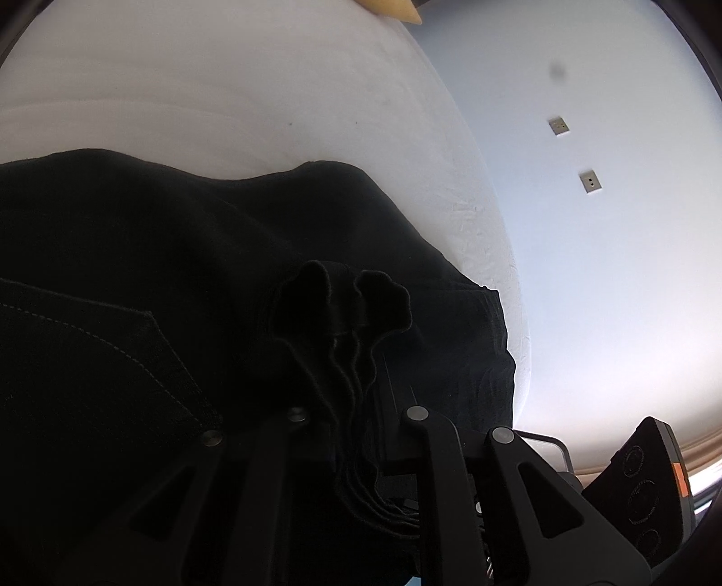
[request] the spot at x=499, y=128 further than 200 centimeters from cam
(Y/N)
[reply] N
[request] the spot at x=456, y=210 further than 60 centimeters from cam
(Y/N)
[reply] N
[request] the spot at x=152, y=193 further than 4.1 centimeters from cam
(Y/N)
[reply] Y
